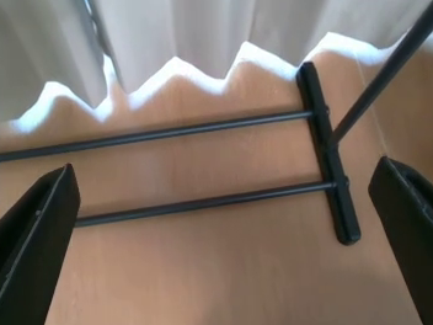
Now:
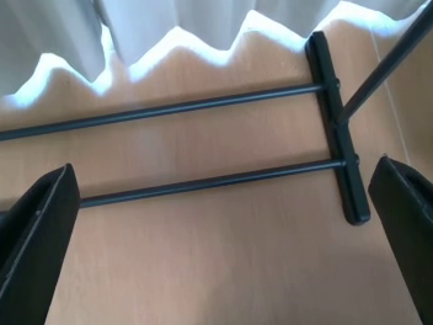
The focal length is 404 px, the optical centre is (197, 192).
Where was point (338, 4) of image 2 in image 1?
[326, 35]
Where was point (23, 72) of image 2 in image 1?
[28, 97]
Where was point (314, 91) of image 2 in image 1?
[305, 117]
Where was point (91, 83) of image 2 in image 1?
[93, 109]
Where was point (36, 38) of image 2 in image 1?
[41, 67]
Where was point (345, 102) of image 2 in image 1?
[334, 127]
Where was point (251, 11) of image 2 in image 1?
[245, 42]
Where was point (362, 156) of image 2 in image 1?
[351, 179]
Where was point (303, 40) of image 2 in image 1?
[294, 69]
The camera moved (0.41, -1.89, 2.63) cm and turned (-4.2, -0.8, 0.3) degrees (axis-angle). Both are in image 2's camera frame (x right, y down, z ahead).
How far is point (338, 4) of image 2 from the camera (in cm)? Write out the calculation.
Same point in image 1: (326, 35)
Lens distortion: small
With the camera's turn undone = (326, 35) rotated by (4.2, 0.8, -0.3) degrees = (336, -2)
Shift in y = -2 - 4 = -6 px, too small to triangulate
Depth ≈ 87.0 cm
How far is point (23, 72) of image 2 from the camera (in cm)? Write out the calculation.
Same point in image 1: (28, 97)
Lens distortion: small
With the camera's turn undone = (28, 97) rotated by (4.2, 0.8, -0.3) degrees = (31, 67)
Shift in x = 31 - 23 = 8 px, too small to triangulate
Depth ≈ 79.7 cm
